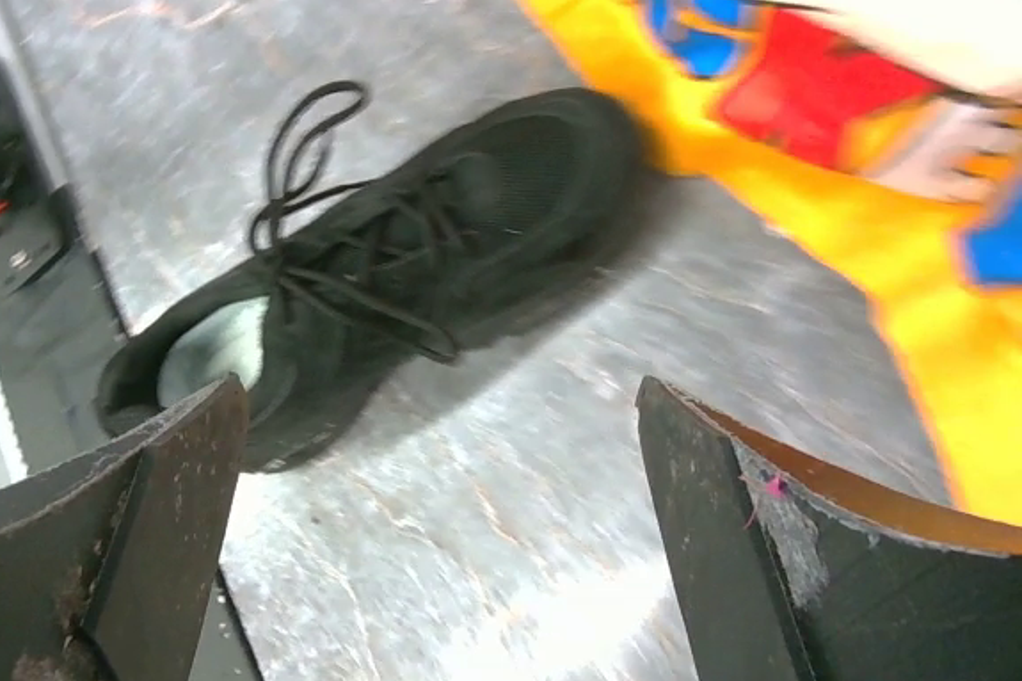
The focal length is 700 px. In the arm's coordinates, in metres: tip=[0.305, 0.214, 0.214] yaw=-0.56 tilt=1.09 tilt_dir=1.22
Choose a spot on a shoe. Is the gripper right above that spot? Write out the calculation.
Shoe: at (431, 264)
Spot straight below the gripper: (598, 413)
Error right in the picture ≈ -0.052 m
Error up in the picture ≈ 0.060 m
Picture right, in the arm's axes = (cos(yaw), sin(yaw)) = (cos(-0.56), sin(-0.56)) = (0.847, -0.531)
Picture up, in the arm's axes = (-sin(yaw), cos(yaw)) = (0.531, 0.847)
Move = error right · picture right + error up · picture up = -0.052 · (0.847, -0.531) + 0.060 · (0.531, 0.847) = (-0.012, 0.078) m
Target = tip + move = (0.305, 0.214) + (-0.012, 0.078) = (0.293, 0.292) m
Length of the move = √((-0.012)² + 0.078²) = 0.079 m
Lined up (within 0.02 m)? 0.079 ≥ 0.02, so no
